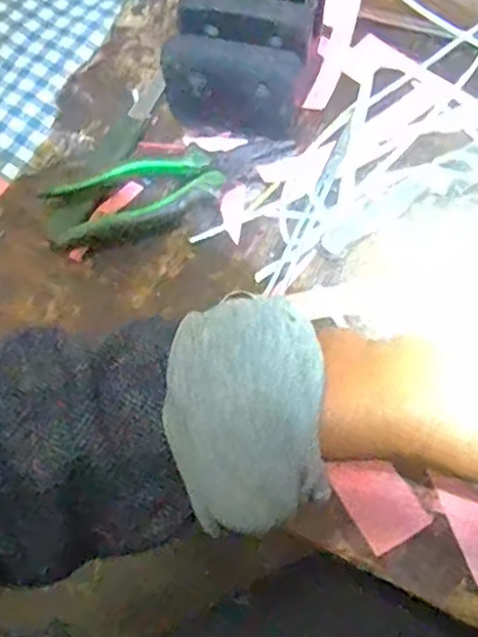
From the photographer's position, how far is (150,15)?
1.999 feet

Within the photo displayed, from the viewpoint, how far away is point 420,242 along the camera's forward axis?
20.30 inches

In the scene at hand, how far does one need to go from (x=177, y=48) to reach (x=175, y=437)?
0.328 metres

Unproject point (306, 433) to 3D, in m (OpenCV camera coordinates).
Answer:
(0.028, 0.048, 0.288)

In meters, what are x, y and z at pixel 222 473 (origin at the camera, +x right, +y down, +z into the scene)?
(-0.007, 0.064, 0.285)

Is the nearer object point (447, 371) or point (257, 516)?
point (257, 516)

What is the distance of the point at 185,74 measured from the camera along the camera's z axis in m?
0.511

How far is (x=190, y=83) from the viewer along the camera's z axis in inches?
20.21

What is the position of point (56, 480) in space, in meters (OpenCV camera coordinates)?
(-0.073, 0.065, 0.284)

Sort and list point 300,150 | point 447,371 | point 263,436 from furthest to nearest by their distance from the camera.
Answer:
point 300,150, point 447,371, point 263,436

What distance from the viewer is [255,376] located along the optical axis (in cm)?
28.6

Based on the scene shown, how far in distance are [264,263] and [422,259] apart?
0.120 metres

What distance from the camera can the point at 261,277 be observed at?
0.505 meters

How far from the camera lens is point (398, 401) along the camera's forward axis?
298mm

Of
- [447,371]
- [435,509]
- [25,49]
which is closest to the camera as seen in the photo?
[435,509]

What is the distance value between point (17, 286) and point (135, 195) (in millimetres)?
113

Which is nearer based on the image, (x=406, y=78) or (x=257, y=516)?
(x=257, y=516)

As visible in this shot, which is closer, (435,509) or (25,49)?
(435,509)

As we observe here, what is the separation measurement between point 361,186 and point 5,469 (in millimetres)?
346

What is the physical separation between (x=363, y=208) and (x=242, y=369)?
26.7 cm

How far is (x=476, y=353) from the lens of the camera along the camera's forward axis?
493 millimetres

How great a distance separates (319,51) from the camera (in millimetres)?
579

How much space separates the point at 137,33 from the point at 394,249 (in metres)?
0.300
